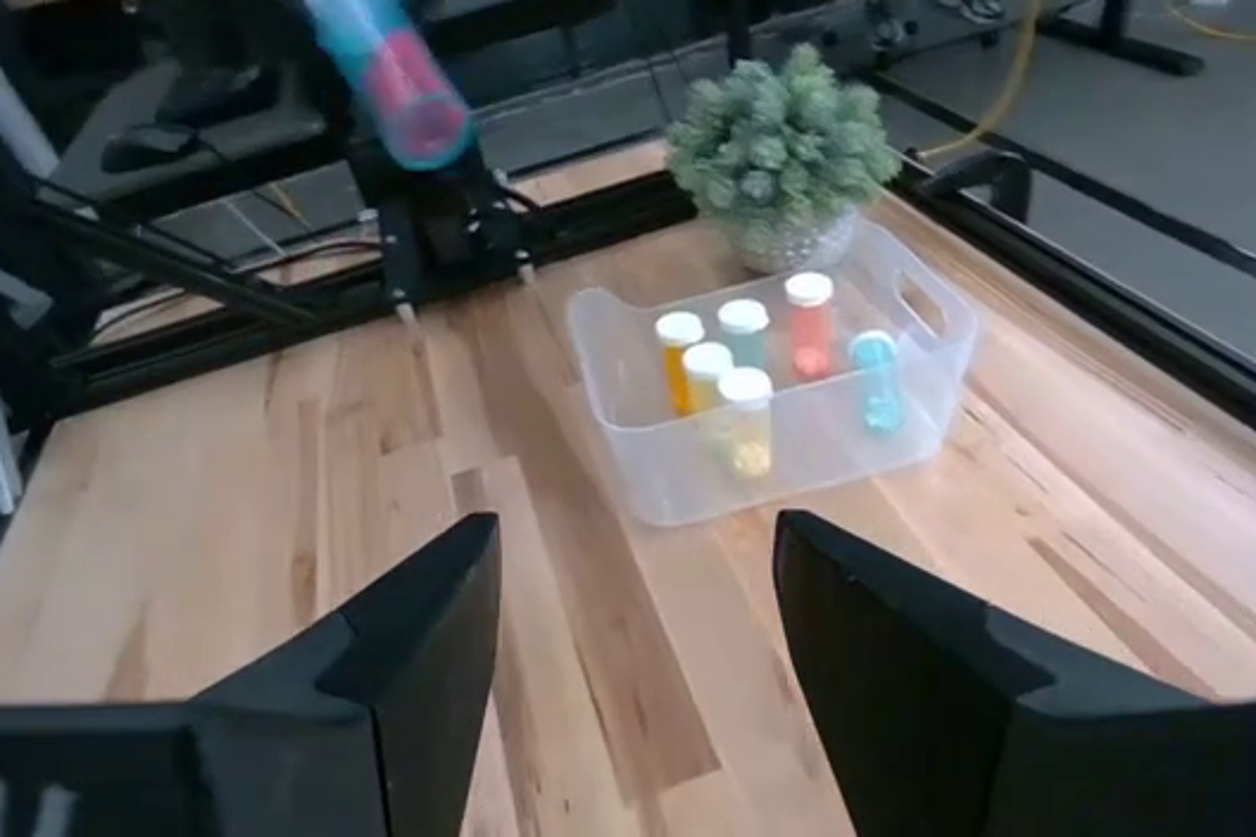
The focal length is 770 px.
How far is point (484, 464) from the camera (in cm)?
48.3
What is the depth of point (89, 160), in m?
0.937
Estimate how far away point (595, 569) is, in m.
0.404
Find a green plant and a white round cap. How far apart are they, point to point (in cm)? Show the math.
Green plant: pixel (783, 158), depth ~ 49.1 cm
White round cap: pixel (679, 326), depth ~ 44.6 cm
Offset in the image plane ~ 13.4 cm
Depth offset = 49.1 - 44.6 = 4.5 cm
Straight-line distance = sqrt(offset in the image plane**2 + depth offset**2) = sqrt(13.4**2 + 4.5**2) = 14.1 cm
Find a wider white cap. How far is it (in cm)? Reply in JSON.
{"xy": [745, 388], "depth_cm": 39.6}
